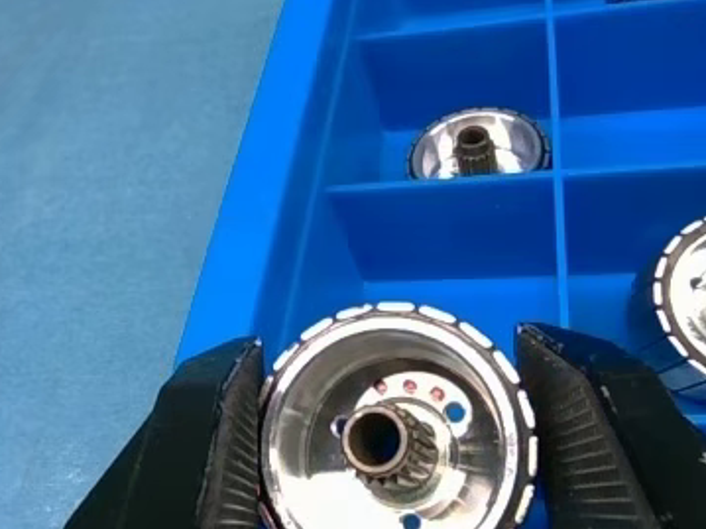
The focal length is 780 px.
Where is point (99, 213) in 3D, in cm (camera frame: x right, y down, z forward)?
(-11.2, -2.2, 33.6)

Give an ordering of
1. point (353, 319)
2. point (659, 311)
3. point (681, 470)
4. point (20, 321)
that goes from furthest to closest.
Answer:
point (20, 321) → point (659, 311) → point (353, 319) → point (681, 470)

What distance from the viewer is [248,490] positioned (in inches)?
3.58

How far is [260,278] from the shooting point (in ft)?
0.468

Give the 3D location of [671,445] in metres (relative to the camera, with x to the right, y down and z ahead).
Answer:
(0.030, 0.017, 0.073)

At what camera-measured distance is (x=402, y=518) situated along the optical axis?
96mm

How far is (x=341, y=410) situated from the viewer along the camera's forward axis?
0.105 metres

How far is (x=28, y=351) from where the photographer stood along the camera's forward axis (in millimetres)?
296

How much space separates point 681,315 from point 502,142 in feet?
0.206

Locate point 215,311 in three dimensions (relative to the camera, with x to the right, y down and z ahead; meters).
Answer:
(-0.025, 0.009, 0.141)

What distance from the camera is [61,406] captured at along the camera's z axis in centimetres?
27.6

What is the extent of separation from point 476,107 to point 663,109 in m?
0.052

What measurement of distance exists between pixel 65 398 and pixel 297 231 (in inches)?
6.25

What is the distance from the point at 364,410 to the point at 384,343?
0.011m

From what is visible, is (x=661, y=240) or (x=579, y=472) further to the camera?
(x=661, y=240)

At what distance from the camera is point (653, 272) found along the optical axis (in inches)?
6.71

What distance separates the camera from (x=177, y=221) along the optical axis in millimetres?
321

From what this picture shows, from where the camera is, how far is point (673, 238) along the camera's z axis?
171mm

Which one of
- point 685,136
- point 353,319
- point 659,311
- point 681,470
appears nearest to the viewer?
point 681,470

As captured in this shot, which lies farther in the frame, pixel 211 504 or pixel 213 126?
pixel 213 126

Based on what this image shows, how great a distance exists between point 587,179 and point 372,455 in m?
0.103

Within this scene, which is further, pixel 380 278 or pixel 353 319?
pixel 380 278

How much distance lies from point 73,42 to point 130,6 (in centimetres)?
3.8
